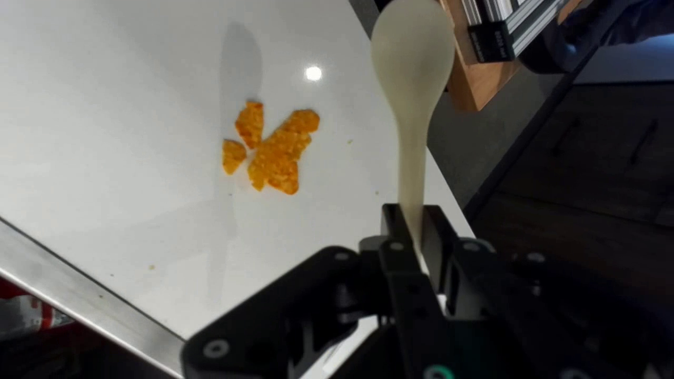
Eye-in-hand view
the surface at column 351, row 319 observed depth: 12.3 centimeters
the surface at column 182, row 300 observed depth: 21.0 centimeters
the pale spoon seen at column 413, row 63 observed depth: 17.3 centimeters
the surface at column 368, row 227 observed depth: 27.5 centimeters
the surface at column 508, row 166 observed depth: 175.3 centimeters
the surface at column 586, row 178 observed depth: 147.6 centimeters
